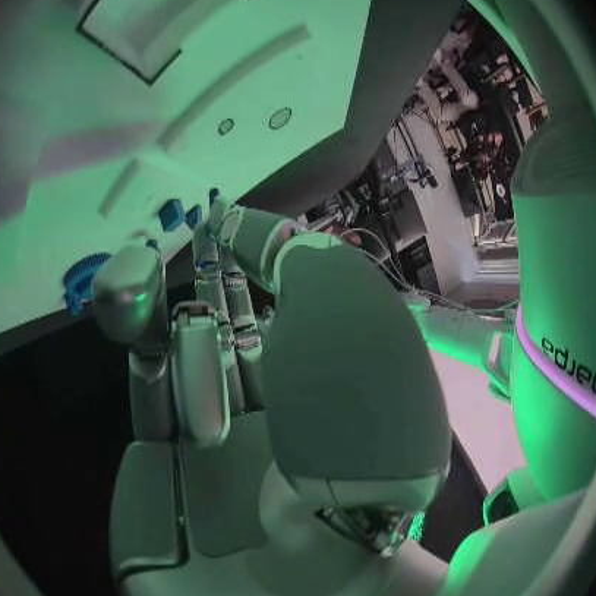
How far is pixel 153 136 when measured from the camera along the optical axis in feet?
0.271

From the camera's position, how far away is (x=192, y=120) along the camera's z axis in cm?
9.1

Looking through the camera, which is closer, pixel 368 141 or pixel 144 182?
pixel 144 182

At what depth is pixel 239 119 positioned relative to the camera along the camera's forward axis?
0.376 ft

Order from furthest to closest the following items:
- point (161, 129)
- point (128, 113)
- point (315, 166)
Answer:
1. point (315, 166)
2. point (161, 129)
3. point (128, 113)

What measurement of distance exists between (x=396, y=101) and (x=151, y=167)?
320 millimetres

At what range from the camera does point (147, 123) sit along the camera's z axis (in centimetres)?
7.2

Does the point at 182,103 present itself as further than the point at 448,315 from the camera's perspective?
No

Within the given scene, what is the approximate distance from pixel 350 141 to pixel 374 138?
8.9cm

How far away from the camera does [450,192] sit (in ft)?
7.256

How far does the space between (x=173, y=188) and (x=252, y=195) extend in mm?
150

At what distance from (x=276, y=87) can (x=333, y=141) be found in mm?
173

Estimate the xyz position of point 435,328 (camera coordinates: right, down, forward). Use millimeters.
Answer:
(329, 59, 407)

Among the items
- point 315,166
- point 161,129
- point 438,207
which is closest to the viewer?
point 161,129

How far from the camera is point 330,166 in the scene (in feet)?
1.142

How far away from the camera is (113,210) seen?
0.331 ft

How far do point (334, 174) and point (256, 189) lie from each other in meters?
0.238

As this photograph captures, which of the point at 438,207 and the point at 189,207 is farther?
the point at 438,207

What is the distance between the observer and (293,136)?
0.183 m

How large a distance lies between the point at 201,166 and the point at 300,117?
3.94 inches

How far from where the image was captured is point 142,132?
0.244 feet

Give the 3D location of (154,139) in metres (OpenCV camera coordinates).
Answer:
(-0.086, -0.079, 0.085)

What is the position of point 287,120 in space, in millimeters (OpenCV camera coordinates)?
(-7, -128, 150)
